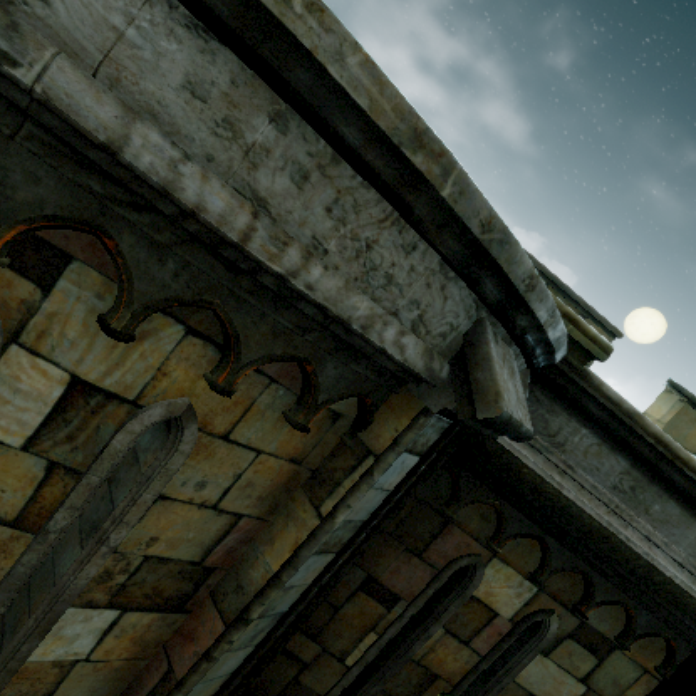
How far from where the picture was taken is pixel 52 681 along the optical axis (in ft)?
10.4

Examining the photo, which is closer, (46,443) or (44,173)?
(44,173)

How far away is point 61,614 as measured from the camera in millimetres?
2844

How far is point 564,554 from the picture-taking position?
531cm

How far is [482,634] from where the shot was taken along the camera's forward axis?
5.48m

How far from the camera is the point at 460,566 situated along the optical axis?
5.25m

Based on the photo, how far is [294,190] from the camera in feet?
6.94

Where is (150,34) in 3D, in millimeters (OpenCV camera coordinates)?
(-665, -1048, 1716)

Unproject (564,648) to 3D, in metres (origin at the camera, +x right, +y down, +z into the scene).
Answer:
(2.10, 2.97, 5.60)

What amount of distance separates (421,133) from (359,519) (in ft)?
8.26

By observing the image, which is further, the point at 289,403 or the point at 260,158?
the point at 289,403

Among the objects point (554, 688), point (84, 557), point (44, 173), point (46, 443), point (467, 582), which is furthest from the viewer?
point (554, 688)

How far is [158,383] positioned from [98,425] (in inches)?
13.6

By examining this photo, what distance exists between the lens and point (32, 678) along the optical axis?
3.06m

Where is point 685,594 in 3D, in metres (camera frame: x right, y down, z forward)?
(3.00, 2.22, 5.20)

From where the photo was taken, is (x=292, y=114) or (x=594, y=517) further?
(x=594, y=517)

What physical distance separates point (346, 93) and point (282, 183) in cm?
41

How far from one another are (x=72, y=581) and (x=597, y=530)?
4.28 m

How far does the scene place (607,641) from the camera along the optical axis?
5.63 meters

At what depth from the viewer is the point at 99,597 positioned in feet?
9.84

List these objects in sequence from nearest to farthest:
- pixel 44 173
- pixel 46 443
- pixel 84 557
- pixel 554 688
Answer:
pixel 44 173 → pixel 46 443 → pixel 84 557 → pixel 554 688

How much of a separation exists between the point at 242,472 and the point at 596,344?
3027mm

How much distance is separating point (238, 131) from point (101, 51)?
512 millimetres
